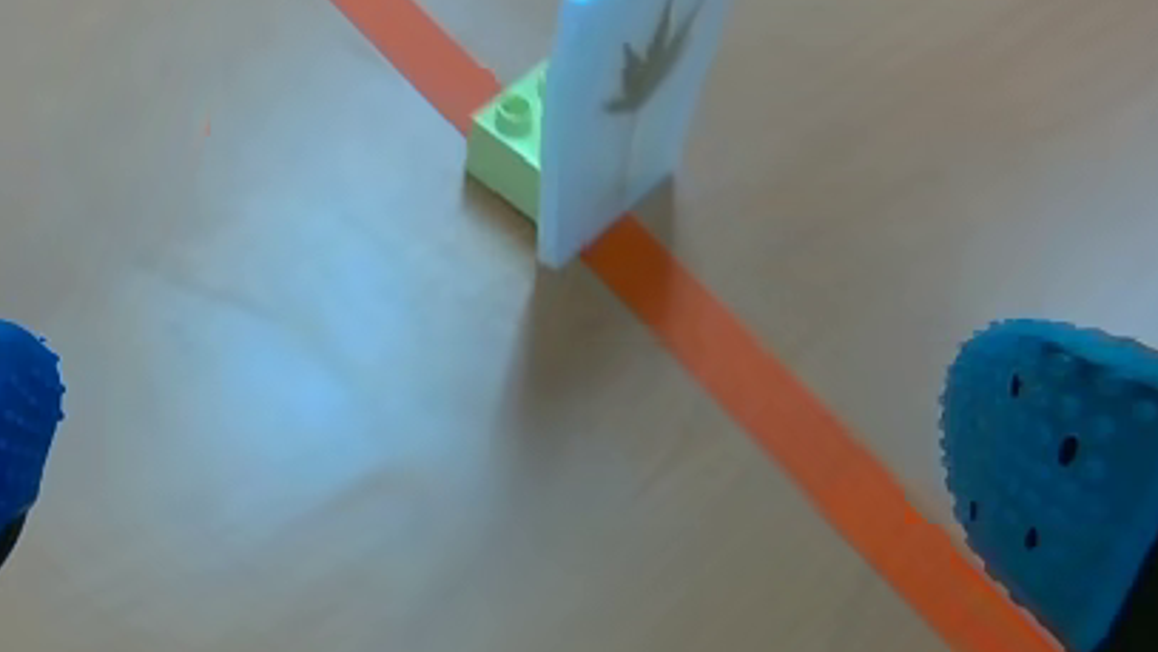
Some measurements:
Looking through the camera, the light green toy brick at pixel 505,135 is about 25.8 cm away.
